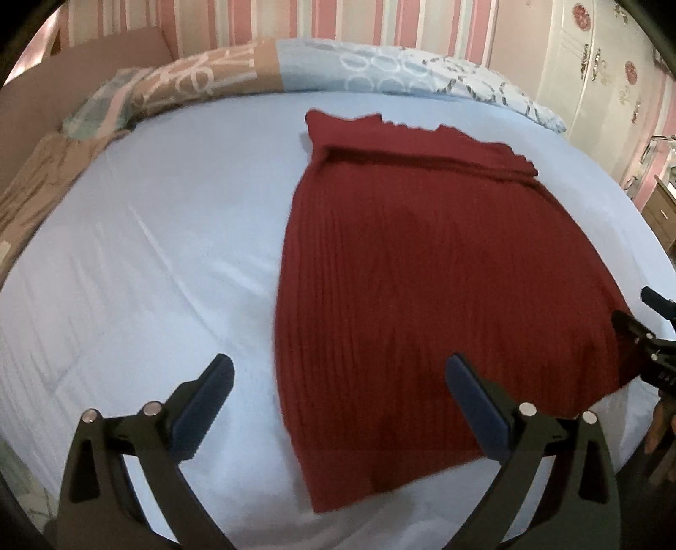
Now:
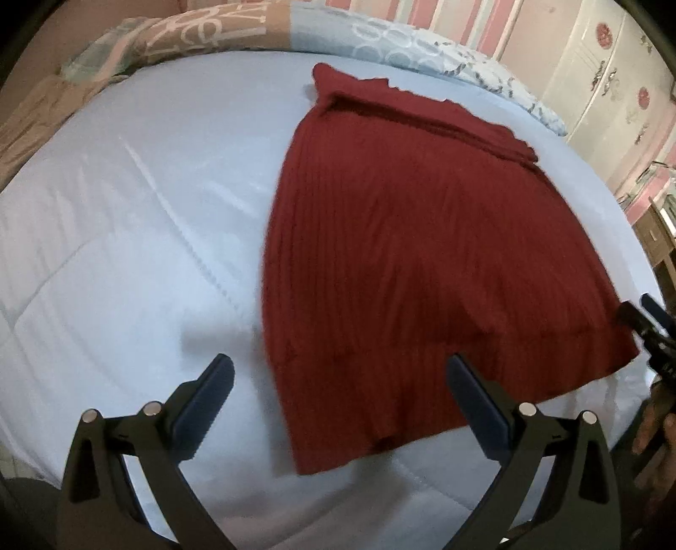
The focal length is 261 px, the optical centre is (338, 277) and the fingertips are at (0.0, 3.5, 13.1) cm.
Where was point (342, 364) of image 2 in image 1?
[349, 425]
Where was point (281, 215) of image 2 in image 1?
[287, 290]
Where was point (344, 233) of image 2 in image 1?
[346, 302]
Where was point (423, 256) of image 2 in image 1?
[422, 313]
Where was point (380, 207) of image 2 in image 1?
[379, 267]
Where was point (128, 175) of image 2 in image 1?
[144, 252]
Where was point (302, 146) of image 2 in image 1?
[302, 211]
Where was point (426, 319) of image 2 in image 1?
[425, 376]
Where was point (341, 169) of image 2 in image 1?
[340, 231]
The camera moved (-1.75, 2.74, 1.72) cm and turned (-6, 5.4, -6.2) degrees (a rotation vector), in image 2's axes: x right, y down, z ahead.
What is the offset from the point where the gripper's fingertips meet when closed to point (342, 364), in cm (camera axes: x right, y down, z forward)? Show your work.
Same point in image 1: (349, 425)
Lens distortion: large, but it has little effect on this depth
Corrected for the turn = (349, 425) rotated by (6, -5.4, 6.2) degrees = (311, 390)
Parallax in x = 311 − 342 = -31 px
Pixels from centre = 311 − 338 = -27 px
Depth = (focal length × move right − pixels from centre × move ahead) / parallax = (261 × (-1.75) − (-27) × 1.72) / (-31) = (-456.75 − (-46.44)) / (-31) = -410.31 / (-31) = 13.2 cm
Right of the camera ≈ 0.2 cm
Down from the camera ≈ 4.6 cm
Offset = (right, down, depth) − fingertips = (0.2, 4.6, 13.2) − (0.0, 3.5, 13.1) = (0.2, 1.1, 0.1) cm
Is that point where the fingertips would close? maybe
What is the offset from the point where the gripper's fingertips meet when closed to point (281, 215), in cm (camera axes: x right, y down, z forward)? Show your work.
Same point in image 1: (287, 290)
Lens distortion: too large to triangulate
Estimated depth ≈ 16.8 cm
Right of the camera ≈ -3.8 cm
Down from the camera ≈ -4.2 cm
Offset = (right, down, depth) − fingertips = (-3.8, -4.2, 16.8) − (0.0, 3.5, 13.1) = (-3.8, -7.7, 3.7) cm
Is that point where the fingertips would close? no
